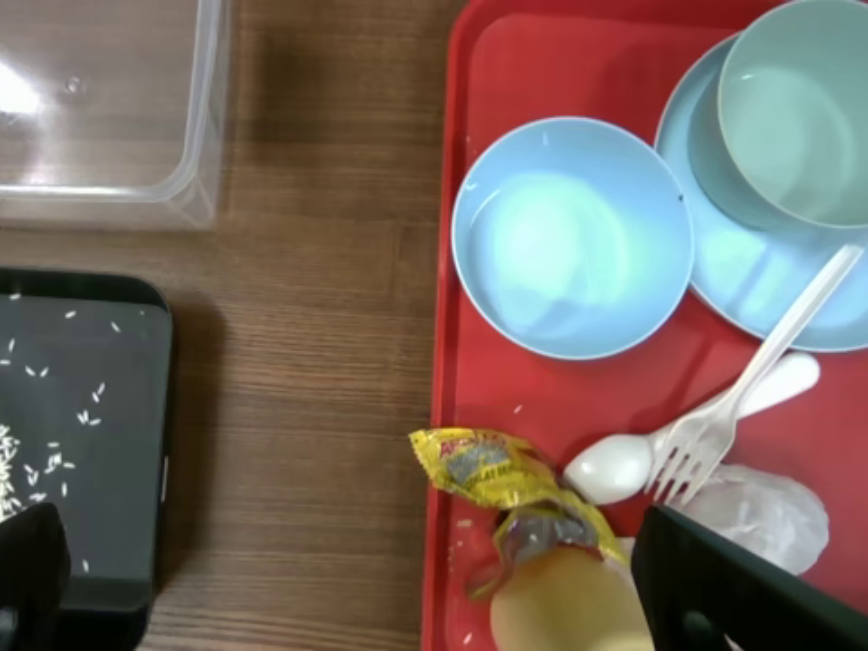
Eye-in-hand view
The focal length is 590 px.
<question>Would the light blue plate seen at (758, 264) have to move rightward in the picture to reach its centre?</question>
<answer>No</answer>
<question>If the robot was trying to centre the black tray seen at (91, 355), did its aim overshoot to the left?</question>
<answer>No</answer>
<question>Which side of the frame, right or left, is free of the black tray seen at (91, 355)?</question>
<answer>Right</answer>
